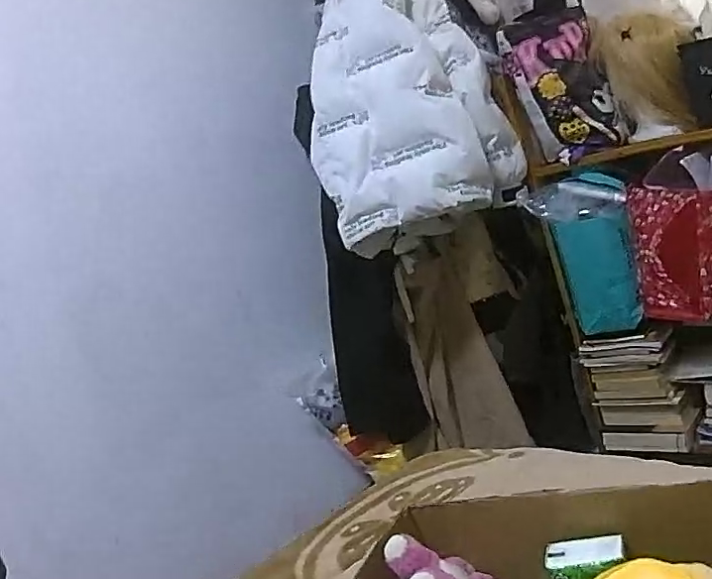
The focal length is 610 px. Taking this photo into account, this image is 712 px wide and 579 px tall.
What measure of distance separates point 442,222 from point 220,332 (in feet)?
1.917

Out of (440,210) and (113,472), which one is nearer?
(440,210)

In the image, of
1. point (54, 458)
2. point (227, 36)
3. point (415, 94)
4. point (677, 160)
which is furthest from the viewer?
point (227, 36)

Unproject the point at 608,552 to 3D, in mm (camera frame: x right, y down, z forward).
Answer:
(160, 168, 343)

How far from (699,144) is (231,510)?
1298 mm

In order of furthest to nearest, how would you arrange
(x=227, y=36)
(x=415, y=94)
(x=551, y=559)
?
(x=227, y=36)
(x=415, y=94)
(x=551, y=559)

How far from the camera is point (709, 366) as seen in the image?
1.066m

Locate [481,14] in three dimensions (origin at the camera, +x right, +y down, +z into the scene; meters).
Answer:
(0.252, -0.667, 1.343)

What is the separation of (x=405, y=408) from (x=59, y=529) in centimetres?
85.3

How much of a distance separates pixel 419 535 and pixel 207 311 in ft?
3.581

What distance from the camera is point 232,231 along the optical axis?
1.508 m

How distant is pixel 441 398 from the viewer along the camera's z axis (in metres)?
1.394

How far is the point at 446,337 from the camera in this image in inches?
53.83

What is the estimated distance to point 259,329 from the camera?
1507mm

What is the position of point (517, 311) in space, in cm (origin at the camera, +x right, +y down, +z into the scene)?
(37.4, 4.9, 139.8)

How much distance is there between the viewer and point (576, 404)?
1.328 meters

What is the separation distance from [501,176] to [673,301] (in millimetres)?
406

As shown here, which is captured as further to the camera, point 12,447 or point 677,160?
point 12,447

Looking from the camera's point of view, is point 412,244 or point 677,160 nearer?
point 677,160

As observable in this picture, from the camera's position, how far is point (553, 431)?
1378 millimetres

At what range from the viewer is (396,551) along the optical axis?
381 millimetres

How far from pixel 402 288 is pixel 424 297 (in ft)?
0.180

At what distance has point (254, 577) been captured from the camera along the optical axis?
0.681 meters
